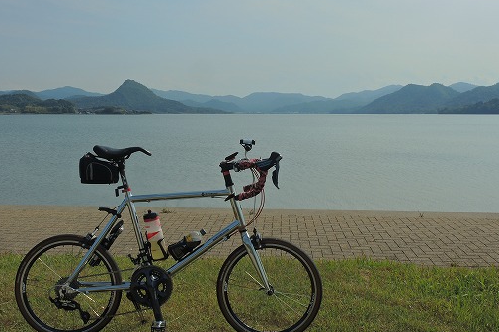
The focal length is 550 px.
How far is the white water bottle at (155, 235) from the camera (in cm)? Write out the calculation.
Opposite edges: (149, 210), (160, 260)
Physical size ≈ 35.5 cm
Size in the image = √((160 - 149)² + (260 - 210)²) = 51 px
Distance from the camera = focal length · physical size / size in the image = 550 · 35.5 / 51 = 382.8 cm
